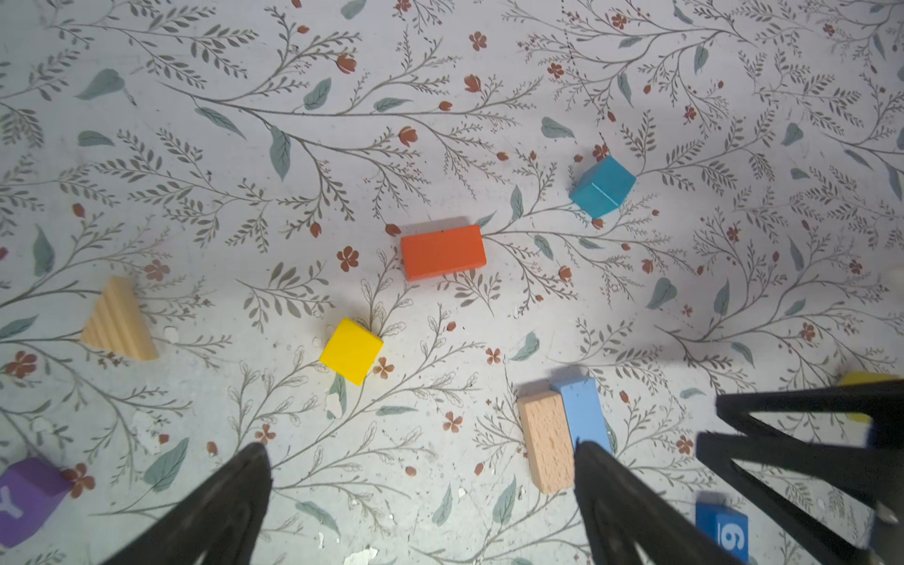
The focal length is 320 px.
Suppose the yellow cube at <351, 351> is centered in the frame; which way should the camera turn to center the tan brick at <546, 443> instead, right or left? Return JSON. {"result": "right"}
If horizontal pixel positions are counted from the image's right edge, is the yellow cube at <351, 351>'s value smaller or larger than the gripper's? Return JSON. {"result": "larger"}
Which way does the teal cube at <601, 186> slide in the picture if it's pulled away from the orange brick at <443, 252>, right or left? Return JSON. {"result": "right"}
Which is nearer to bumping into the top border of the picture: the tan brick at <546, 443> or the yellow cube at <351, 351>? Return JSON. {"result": "the yellow cube"}
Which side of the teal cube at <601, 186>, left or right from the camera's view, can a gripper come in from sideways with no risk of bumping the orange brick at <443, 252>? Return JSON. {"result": "right"}
